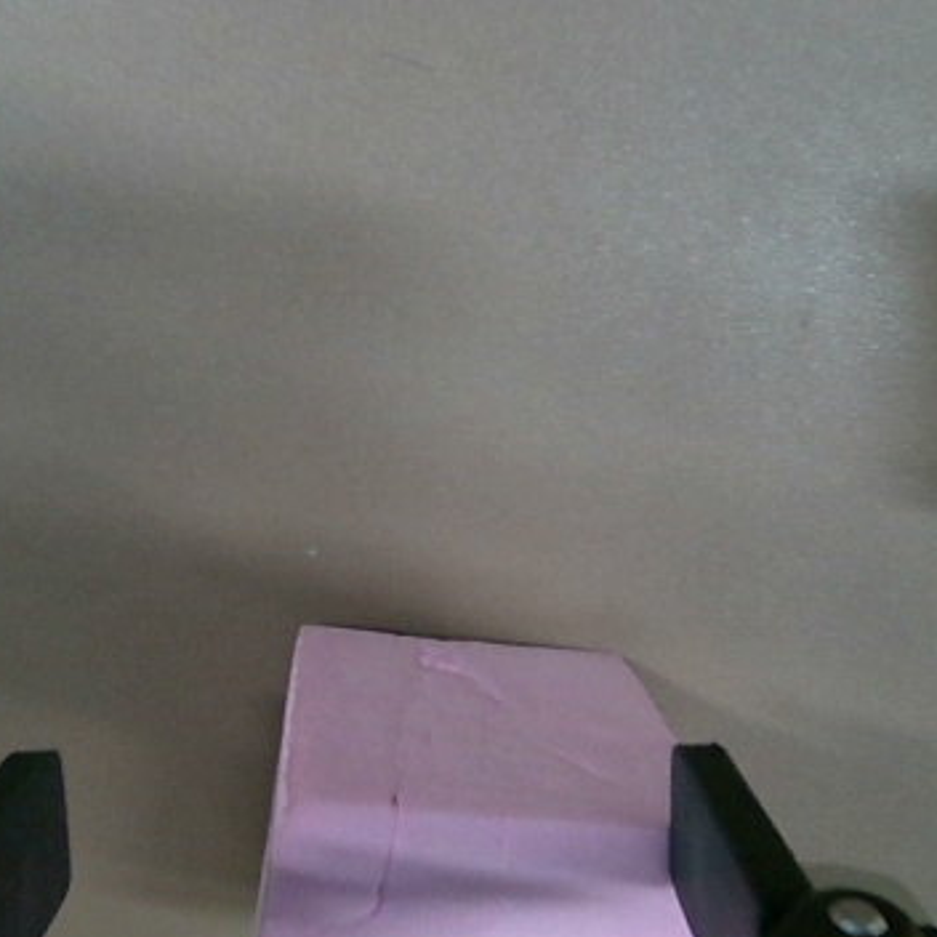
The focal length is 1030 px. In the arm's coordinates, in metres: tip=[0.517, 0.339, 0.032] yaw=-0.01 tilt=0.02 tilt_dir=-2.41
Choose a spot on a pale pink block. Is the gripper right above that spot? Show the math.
Pale pink block: at (469, 807)
Where the gripper would land: (369, 759)
Error right in the image ≈ 0.016 m
Error up in the image ≈ 0.004 m
Image right, in the arm's axes = (cos(yaw), sin(yaw)) = (cos(-0.01), sin(-0.01)) = (1.000, -0.010)
Image up, in the arm's axes = (-sin(yaw), cos(yaw)) = (0.010, 1.000)
Move = error right × image right + error up × image up = 0.016 × (1.000, -0.010) + 0.004 × (0.010, 1.000) = (0.016, 0.004) m
Target = tip + move = (0.517, 0.339) + (0.016, 0.004) = (0.533, 0.343) m
Length of the move = √(0.016² + 0.004²) = 0.016 m
Lined up (within 0.02 m)? 0.016 < 0.02, so yes
